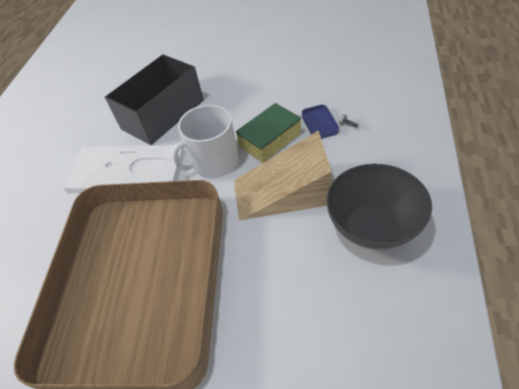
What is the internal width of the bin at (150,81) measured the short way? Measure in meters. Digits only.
0.082

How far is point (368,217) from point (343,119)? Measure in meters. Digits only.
0.210

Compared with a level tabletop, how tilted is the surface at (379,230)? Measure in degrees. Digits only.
0

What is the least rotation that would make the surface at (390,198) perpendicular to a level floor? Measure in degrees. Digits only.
39

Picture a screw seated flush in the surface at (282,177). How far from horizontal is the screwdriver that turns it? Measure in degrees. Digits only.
62

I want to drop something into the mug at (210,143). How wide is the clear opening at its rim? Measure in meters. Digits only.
0.080

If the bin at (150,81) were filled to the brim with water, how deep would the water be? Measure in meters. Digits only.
0.074

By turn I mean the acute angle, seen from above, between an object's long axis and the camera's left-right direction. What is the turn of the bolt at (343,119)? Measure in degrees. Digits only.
41

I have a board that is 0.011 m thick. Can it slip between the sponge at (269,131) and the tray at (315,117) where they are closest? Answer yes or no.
Yes

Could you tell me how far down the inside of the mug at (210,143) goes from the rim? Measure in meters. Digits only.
0.083

